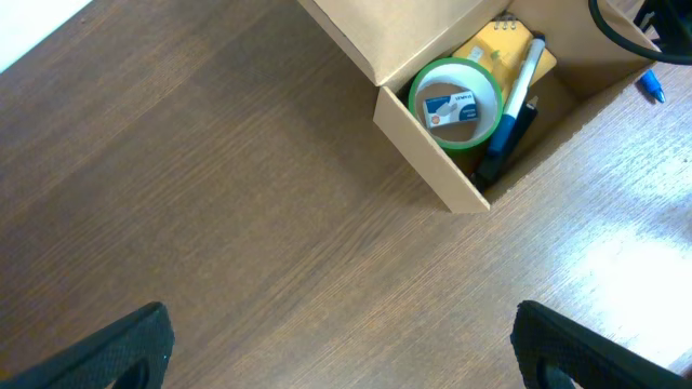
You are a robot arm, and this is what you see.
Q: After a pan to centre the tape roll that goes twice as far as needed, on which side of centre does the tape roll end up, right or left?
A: left
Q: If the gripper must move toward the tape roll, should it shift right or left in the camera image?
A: right
